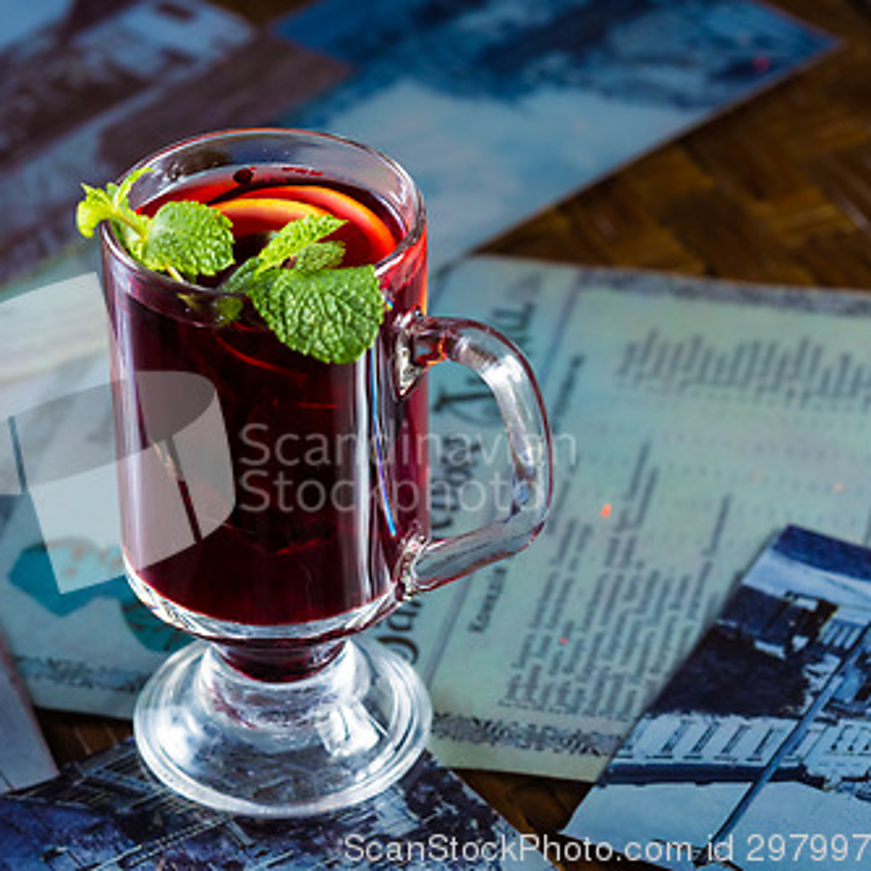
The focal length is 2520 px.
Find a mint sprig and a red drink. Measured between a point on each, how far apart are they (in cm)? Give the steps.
Mint sprig: pixel (262, 278), depth ~ 55.9 cm
Red drink: pixel (283, 419), depth ~ 57.5 cm
Gap across the image ~ 3.2 cm
Depth gap = 57.5 - 55.9 = 1.6 cm
Total distance = sqrt(gap across the image**2 + depth gap**2) = sqrt(3.2**2 + 1.6**2) = 3.6 cm
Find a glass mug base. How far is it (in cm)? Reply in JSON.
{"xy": [283, 731], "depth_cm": 64.2}
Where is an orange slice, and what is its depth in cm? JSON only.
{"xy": [338, 205], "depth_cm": 60.1}
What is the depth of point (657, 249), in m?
0.795
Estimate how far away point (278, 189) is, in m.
0.608
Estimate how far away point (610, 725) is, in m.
0.641
